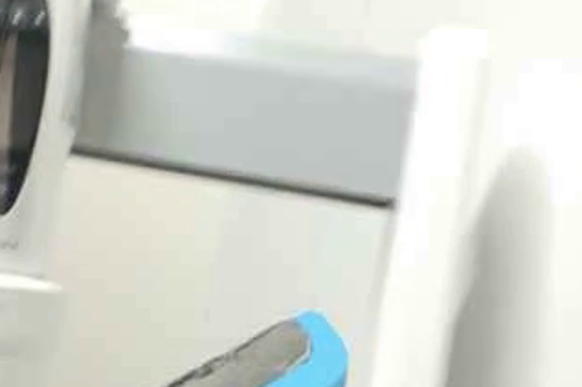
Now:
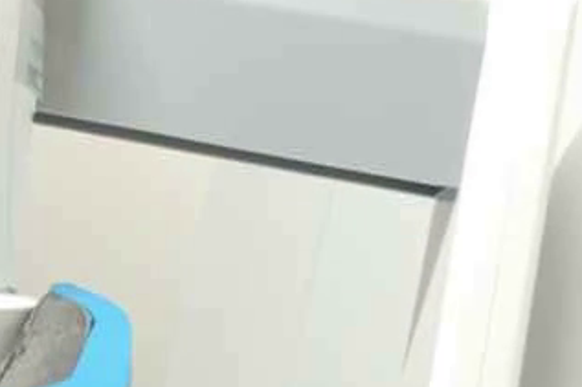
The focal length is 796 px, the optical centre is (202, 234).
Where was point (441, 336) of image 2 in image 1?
[388, 311]
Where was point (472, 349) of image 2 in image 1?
[411, 320]
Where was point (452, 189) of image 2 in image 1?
[395, 200]
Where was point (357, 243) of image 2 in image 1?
[340, 266]
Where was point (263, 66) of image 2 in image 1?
[251, 110]
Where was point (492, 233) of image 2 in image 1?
[425, 232]
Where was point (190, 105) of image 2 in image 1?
[195, 139]
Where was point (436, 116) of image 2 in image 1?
[382, 146]
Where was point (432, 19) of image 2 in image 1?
[378, 74]
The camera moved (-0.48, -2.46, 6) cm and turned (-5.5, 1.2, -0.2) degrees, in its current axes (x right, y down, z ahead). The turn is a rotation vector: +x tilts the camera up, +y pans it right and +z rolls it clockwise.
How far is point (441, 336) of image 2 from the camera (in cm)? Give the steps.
Same point in image 1: (388, 311)
Lens distortion: small
With the camera's turn undone = (388, 311) rotated by (5.5, -1.2, 0.2) degrees = (370, 235)
Shift in y = 235 - 336 = -101 px
Pixels from centre = 235 - 234 = 1 px
Depth = (focal length × move down - pixels from centre × move ahead) / shift = (796 × (-2.46) - 1 × 6) / (-101) = (-1958.16 - 6) / (-101) = -1964.16 / (-101) = 19.4 cm
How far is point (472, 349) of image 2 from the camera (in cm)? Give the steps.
Same point in image 1: (411, 320)
Lens distortion: small
With the camera's turn undone = (411, 320) rotated by (5.5, -1.2, 0.2) degrees = (392, 244)
Shift in y = 244 - 349 = -105 px
Pixels from centre = 244 - 234 = 10 px
Depth = (focal length × move down - pixels from centre × move ahead) / shift = (796 × (-2.46) - 10 × 6) / (-105) = (-1958.16 - 60) / (-105) = -2018.16 / (-105) = 19.2 cm
